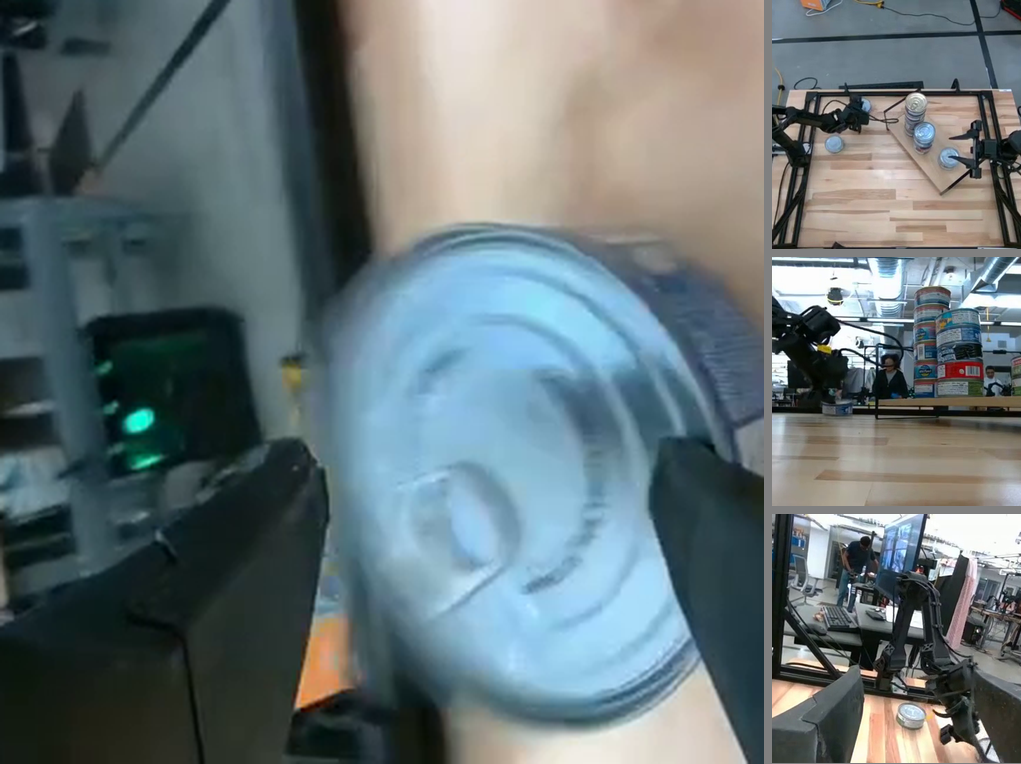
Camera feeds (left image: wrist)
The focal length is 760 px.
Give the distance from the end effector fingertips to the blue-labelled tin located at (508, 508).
approx. 1.9 cm

